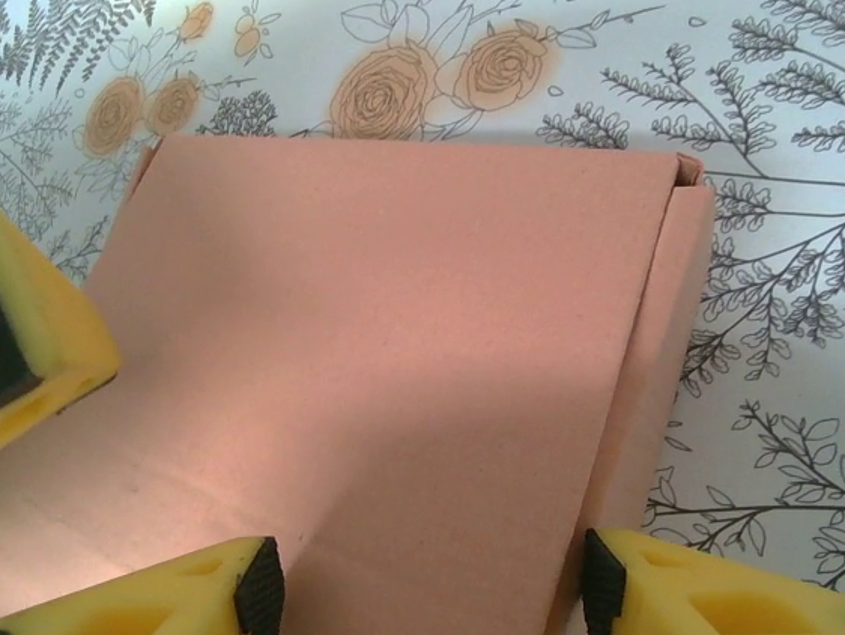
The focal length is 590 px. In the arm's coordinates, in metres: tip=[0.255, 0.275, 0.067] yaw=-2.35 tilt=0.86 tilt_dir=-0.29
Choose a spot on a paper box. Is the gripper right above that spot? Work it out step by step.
Paper box: pixel (403, 352)
Where the gripper would land: (429, 562)
Offset right in the image ≈ -0.004 m
Offset up in the image ≈ 0.035 m
Image right, in the arm's axes = (cos(yaw), sin(yaw)) = (cos(-2.35), sin(-2.35)) = (-0.703, -0.711)
Image up, in the arm's axes = (-sin(yaw), cos(yaw)) = (0.711, -0.703)
Move = offset right × image right + offset up × image up = -0.004 × (-0.703, -0.711) + 0.035 × (0.711, -0.703) = (0.028, -0.022) m
Goal = tip + move = (0.255, 0.275) + (0.028, -0.022) = (0.283, 0.253) m
Length of the move = √(0.028² + (-0.022)²) = 0.036 m
Lined up (within 0.02 m)? 0.036 ≥ 0.02, so no
